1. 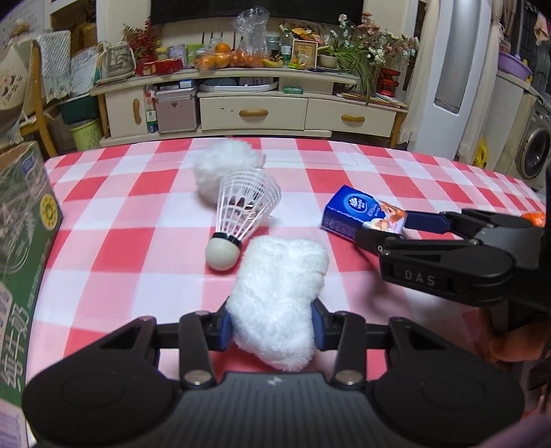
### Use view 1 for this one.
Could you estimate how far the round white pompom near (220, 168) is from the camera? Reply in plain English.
Estimated at 8.2 inches.

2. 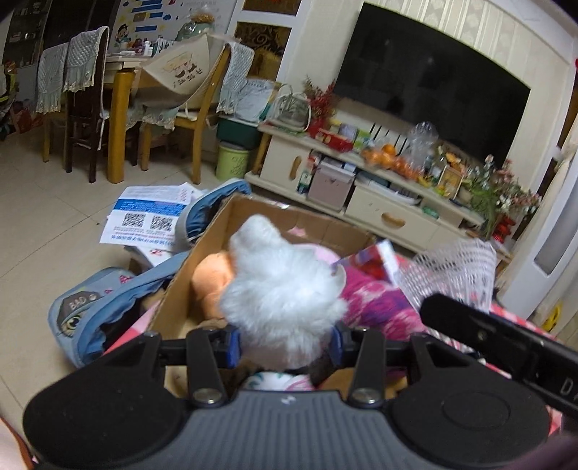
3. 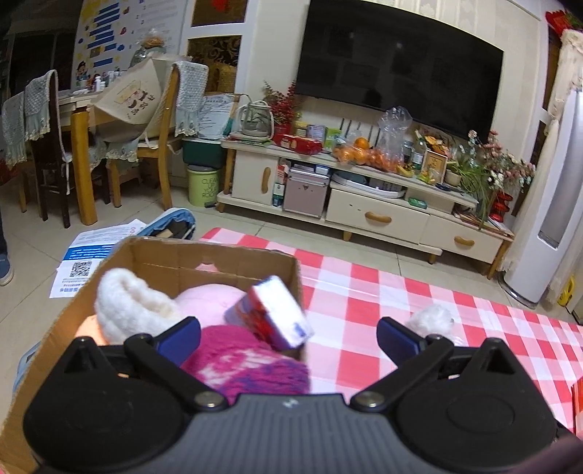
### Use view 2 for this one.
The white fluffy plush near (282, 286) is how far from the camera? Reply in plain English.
Somewhere near 4.9 inches.

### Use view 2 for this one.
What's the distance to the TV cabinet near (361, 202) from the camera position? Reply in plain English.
The depth is 52.3 inches.

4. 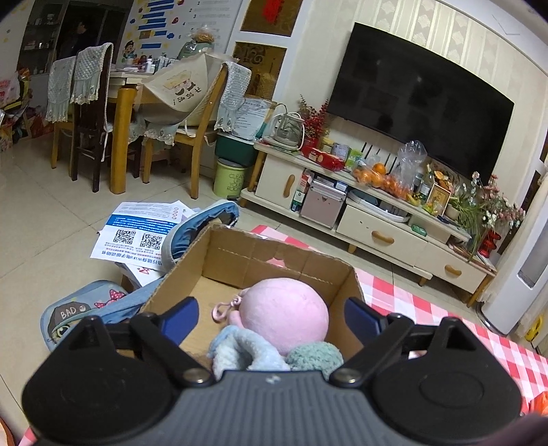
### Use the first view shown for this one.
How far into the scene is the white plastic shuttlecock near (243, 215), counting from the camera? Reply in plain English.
The depth is 7.7 inches.

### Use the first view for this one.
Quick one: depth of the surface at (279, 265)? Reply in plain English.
It's roughly 5.1 inches from the lens.

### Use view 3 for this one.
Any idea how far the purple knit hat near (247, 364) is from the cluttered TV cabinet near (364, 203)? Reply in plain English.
Roughly 47.5 inches.

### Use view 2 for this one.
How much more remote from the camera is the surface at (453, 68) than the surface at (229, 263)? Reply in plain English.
29.8 inches behind.

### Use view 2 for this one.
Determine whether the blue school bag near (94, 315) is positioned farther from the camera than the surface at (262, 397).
yes

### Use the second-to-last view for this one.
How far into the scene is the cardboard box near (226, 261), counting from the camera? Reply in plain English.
I'd say 11.5 inches.

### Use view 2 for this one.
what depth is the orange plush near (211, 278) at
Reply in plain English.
Looks like 9.3 inches.

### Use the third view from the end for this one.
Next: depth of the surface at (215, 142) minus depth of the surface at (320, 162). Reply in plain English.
The gap is 11.2 inches.

